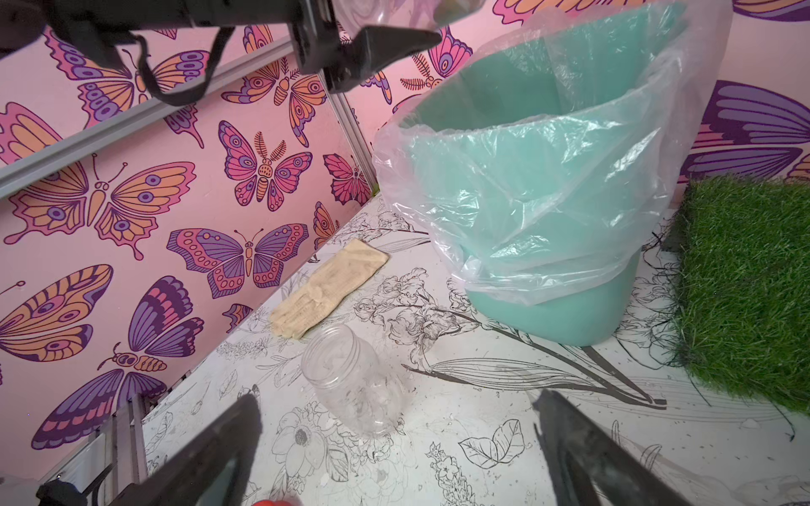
Q: left or right to line up w/ the jar?
A: Left
Q: Forward distance along the tool axis, fingertips to the jar?
A: Approximately 0.137 m
